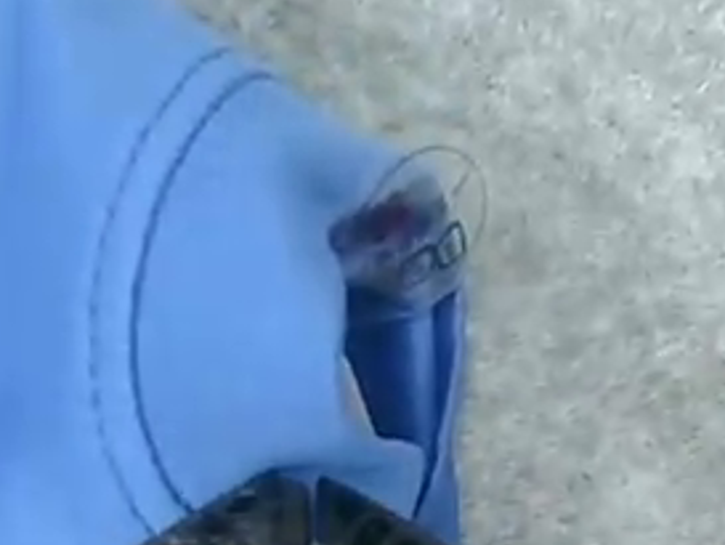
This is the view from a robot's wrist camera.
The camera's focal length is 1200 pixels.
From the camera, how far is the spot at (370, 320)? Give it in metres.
That's 0.153 m.
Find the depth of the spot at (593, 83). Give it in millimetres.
Roughly 158 mm from the viewpoint.
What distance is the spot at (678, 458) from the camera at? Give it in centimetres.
Close to 17.1 cm.
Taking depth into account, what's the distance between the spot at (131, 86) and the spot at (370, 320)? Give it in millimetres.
Approximately 41 mm.
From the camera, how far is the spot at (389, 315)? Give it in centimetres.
Somewhere near 15.2 cm.
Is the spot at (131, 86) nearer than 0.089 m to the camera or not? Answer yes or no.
No
